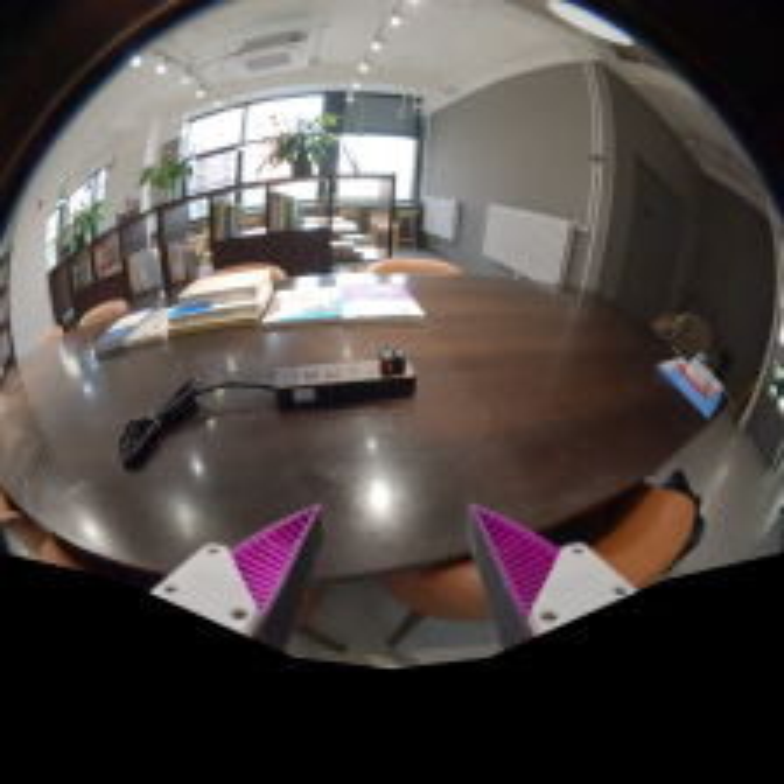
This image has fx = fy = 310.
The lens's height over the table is 29.5cm.
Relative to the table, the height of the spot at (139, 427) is 1.9cm.
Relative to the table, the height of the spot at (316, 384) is 3.1cm.
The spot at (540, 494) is 0.0cm above the table.
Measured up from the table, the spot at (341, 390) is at 1.8cm.
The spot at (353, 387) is 2.0cm above the table.
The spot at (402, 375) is 3.1cm above the table.
